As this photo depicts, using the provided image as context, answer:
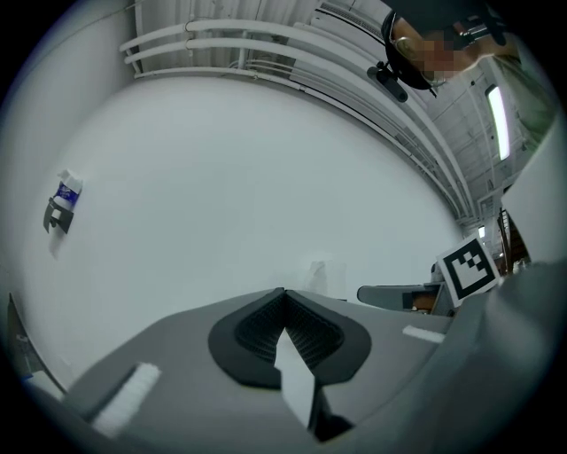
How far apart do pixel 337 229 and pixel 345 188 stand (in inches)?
10.25

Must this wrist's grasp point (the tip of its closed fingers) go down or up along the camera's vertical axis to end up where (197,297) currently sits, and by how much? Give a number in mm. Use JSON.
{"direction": "down", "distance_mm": 147}

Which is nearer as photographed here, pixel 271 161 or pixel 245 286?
pixel 245 286

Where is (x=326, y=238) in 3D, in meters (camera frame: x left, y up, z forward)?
(-0.168, -0.047, 0.513)

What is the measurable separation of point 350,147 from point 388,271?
869 millimetres

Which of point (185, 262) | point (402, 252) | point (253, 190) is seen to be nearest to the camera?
point (185, 262)

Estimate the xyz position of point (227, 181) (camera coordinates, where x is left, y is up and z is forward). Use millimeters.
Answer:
(211, 168, 463)

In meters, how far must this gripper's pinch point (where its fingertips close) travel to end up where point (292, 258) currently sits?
0.336

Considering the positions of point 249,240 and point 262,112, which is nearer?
point 249,240

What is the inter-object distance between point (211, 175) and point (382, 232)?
0.870 m

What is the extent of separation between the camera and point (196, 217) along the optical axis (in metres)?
0.386

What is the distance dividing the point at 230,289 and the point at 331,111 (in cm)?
159.2

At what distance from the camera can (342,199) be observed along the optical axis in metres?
0.621

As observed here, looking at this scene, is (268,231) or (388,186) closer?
(268,231)

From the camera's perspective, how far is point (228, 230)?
1.330 ft

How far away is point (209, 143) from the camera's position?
499mm

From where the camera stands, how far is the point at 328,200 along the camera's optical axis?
1.918ft

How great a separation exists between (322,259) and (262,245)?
226mm

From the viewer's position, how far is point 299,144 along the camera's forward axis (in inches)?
26.34

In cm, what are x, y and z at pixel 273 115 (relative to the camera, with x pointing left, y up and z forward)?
(6.7, 71.0, 71.4)

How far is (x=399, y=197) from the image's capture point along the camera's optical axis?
86.3cm

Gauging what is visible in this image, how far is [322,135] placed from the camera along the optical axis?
78.9 cm

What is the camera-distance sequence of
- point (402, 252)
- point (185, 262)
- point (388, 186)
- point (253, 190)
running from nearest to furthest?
point (185, 262), point (253, 190), point (402, 252), point (388, 186)

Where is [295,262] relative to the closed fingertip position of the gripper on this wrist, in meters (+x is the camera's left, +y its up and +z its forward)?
(-0.031, -0.070, 0.328)

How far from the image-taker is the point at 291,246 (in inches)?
17.85

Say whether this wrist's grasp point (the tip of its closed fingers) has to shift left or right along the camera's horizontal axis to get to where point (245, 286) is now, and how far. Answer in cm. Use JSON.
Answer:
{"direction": "left", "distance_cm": 11.9}

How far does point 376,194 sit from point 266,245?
0.762 m
